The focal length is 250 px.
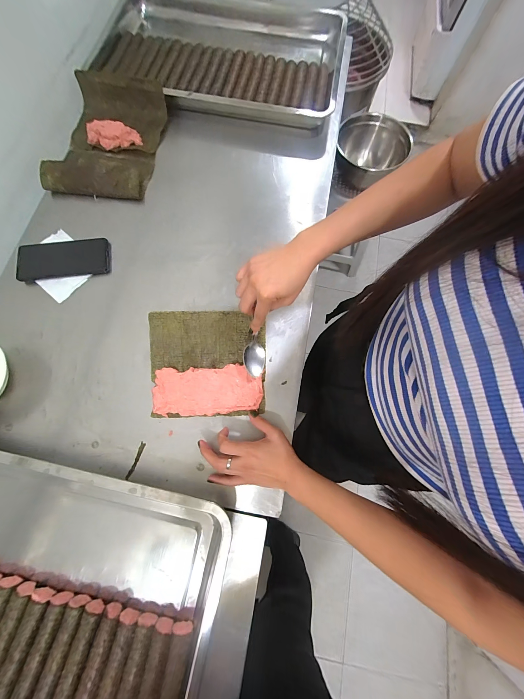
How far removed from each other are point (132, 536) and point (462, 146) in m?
0.66

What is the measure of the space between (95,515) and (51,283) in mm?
420

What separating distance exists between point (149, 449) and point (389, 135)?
125.4cm

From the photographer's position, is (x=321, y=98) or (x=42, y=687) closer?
(x=42, y=687)

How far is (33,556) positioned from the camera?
14.58 inches

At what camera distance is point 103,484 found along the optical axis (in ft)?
1.16

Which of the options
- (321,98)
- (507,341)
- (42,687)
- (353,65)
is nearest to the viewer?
(507,341)

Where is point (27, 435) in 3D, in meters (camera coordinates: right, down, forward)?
(-0.388, 0.142, 0.416)

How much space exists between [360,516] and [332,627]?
1.04 m

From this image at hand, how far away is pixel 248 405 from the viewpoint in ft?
1.40

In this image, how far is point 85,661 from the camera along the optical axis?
1.040ft

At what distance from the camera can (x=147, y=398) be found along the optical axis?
43.0cm

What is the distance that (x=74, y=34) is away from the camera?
27.71 inches

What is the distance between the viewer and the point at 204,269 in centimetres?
50.7

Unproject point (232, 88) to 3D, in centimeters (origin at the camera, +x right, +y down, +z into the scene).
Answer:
(-7.2, -63.6, 61.4)

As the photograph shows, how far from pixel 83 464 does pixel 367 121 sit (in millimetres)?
1332

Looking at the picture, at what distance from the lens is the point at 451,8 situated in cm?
116.6

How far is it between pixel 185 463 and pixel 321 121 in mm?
773

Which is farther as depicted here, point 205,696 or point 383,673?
point 383,673

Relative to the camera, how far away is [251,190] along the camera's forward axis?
1.819 ft

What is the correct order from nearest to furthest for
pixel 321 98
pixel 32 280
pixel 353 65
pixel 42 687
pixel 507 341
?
pixel 507 341 < pixel 42 687 < pixel 32 280 < pixel 321 98 < pixel 353 65

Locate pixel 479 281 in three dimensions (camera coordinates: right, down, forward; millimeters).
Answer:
(122, -38, 142)
